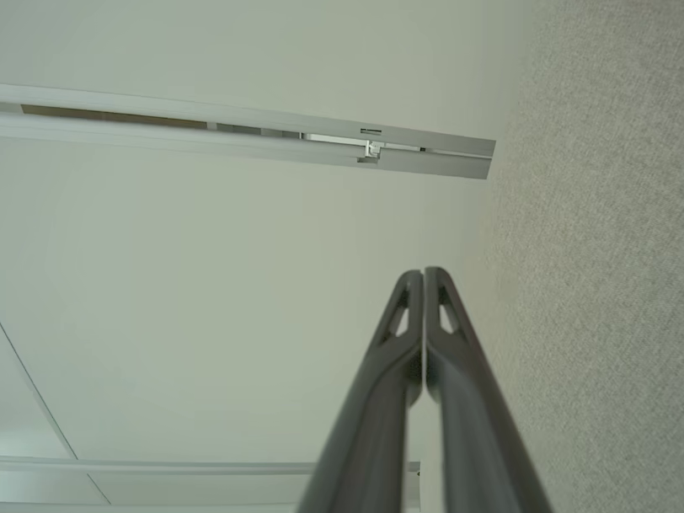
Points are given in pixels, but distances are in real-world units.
From the point at x=635, y=82 to the point at x=639, y=342 it is 12 cm.
The z-distance from the camera to the point at x=635, y=82 is 18 cm.
From where the picture was taken, the point at x=71, y=479 is about 130 cm away.
Looking through the camera, the point at x=622, y=222 is about 18 cm away.
